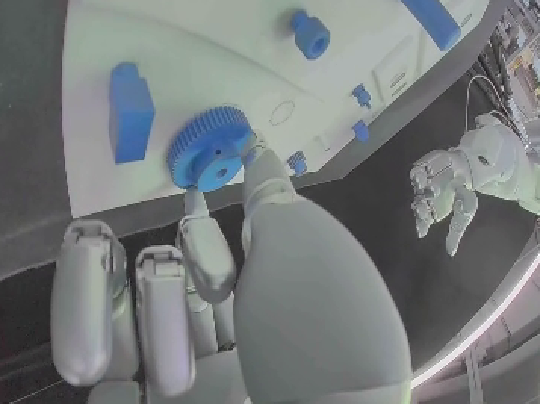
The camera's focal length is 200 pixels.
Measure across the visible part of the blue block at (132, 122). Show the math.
True span ~ 3.0 cm
Edges: (132, 62), (132, 161)
Apparent span = 161 - 62 = 99 px
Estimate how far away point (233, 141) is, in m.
0.120
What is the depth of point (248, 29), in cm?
6.3
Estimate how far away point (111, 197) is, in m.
0.117
